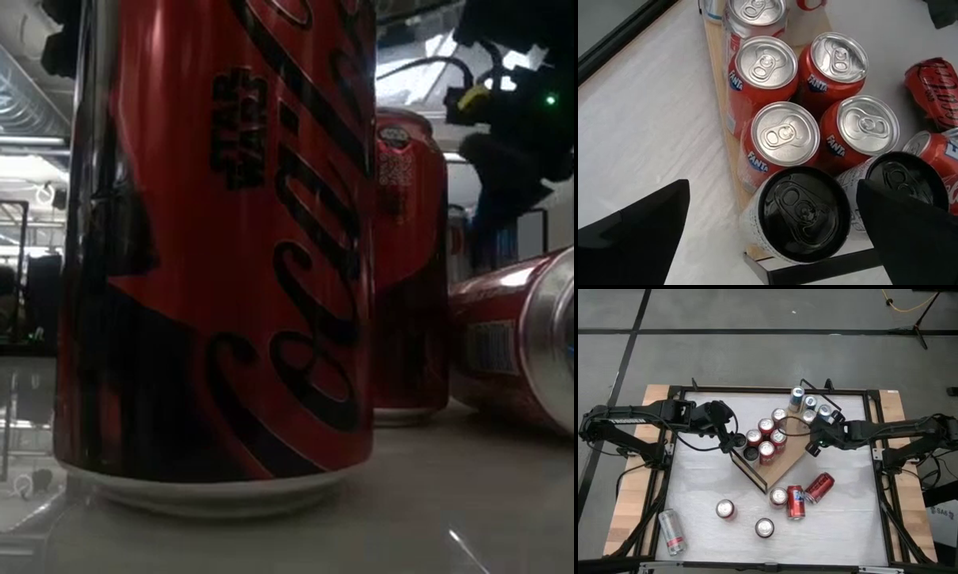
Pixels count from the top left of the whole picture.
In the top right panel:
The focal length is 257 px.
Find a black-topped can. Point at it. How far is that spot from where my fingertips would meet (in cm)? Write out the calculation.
Where the fingertips would meet: at (771, 189), depth ≈ 11.0 cm
Black-topped can: at (800, 215), depth ≈ 14.7 cm
Forward = object depth − fingertip depth = 14.7 − 11.0 = 3.7 cm
Right of the fingertips ≈ 2.0 cm
Down from the fingertips ≈ 2.1 cm
Total distance = √(forward² + right² + down²) = √(3.7² + 2.0² + 2.1²) = 4.7 cm
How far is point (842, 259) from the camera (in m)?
0.16
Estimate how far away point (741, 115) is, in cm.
25.7
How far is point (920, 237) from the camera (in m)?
0.07
